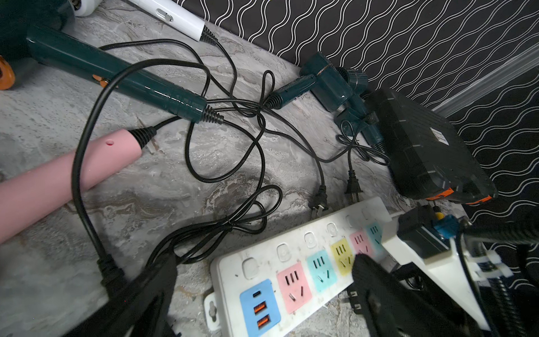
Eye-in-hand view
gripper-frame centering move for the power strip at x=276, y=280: Right 11 mm and down 99 mm
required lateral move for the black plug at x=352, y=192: Right
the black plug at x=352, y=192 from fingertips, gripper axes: Right 155 mm, down 111 mm and forward 211 mm
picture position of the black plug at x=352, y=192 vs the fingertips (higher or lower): Higher
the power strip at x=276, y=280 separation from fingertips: 114 mm
